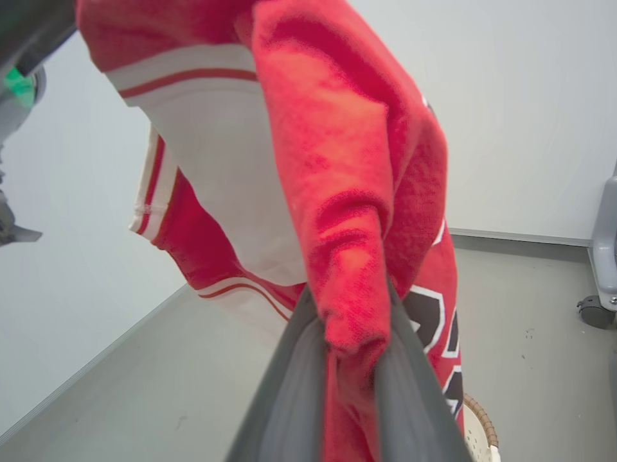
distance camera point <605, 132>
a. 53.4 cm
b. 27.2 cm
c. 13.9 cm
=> a. 53.4 cm
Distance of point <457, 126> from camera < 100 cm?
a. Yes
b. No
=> a. Yes
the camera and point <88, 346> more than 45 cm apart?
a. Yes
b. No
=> a. Yes
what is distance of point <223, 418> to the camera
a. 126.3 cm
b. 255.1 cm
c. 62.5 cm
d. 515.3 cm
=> c. 62.5 cm
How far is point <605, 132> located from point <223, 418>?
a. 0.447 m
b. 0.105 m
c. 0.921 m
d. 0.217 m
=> c. 0.921 m
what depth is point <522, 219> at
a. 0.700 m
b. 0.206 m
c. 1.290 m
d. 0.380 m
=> a. 0.700 m
